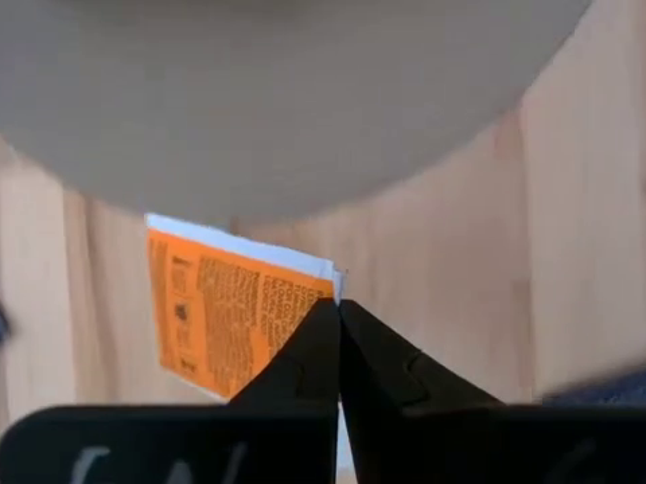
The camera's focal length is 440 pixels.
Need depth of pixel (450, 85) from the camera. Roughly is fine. Approx. 20 centimeters
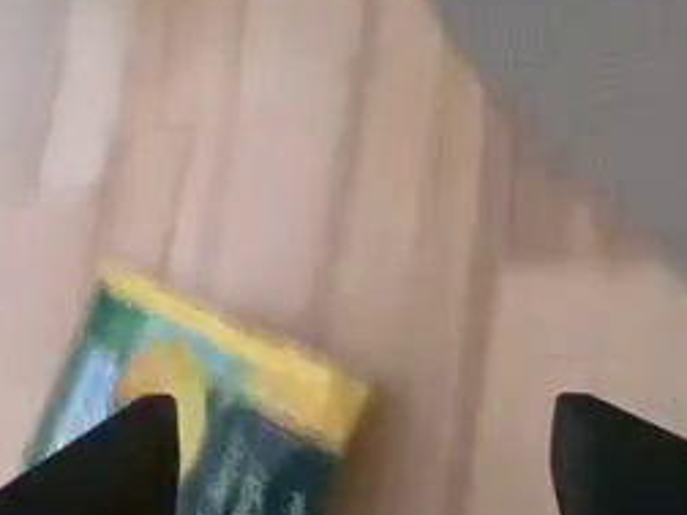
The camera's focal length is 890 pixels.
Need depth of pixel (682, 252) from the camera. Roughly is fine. Approx. 12 centimeters
